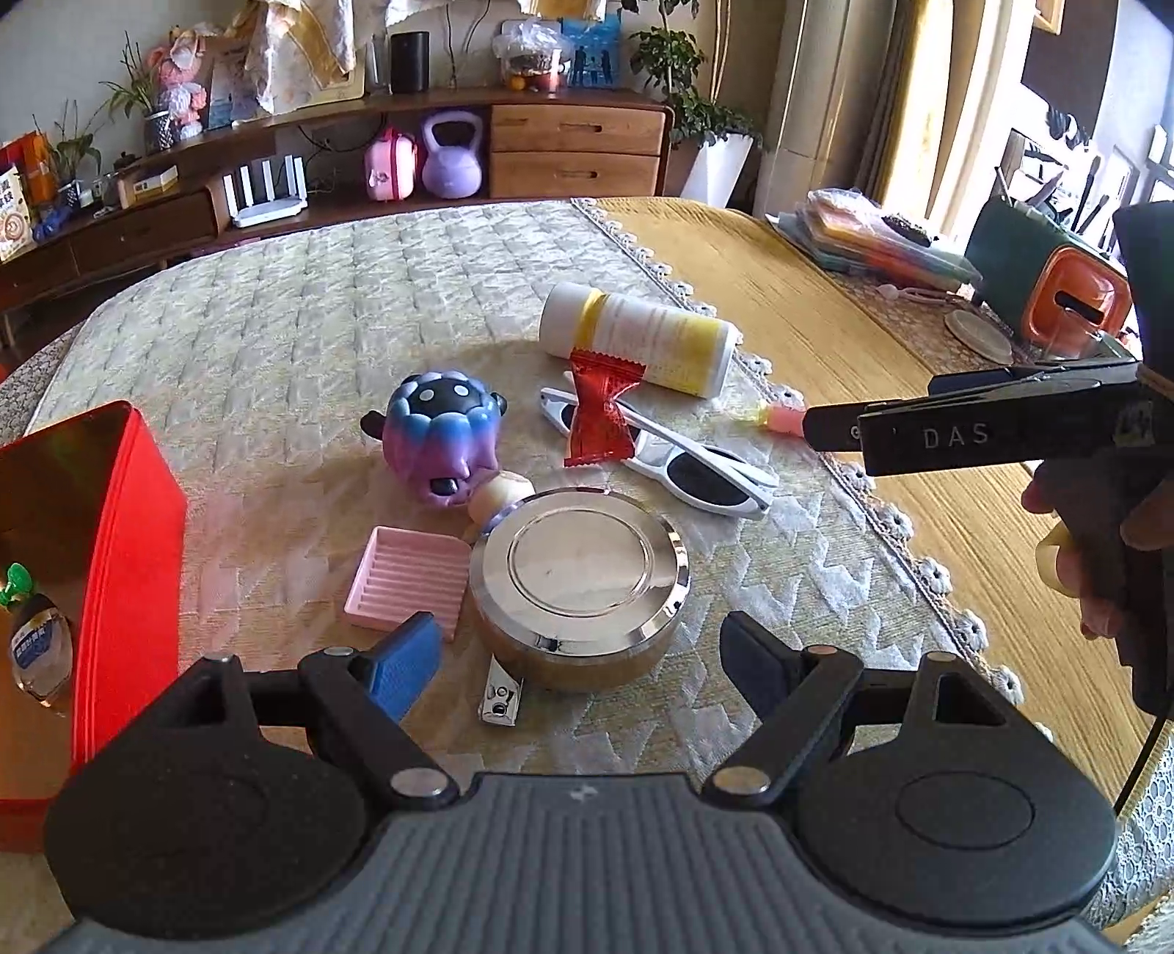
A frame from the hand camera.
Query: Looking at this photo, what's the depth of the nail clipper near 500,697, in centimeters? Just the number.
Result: 17.8
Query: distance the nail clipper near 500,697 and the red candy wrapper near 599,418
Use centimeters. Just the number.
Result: 12.4
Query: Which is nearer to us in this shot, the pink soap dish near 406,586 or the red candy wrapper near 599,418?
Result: pink soap dish
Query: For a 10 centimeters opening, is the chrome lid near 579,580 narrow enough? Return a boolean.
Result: True
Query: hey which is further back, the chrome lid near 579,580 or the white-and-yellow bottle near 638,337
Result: white-and-yellow bottle
